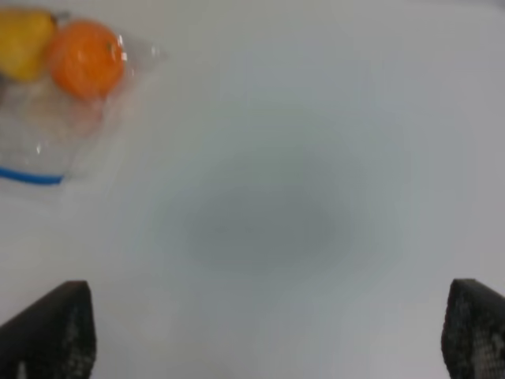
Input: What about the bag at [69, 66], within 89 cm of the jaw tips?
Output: Yes
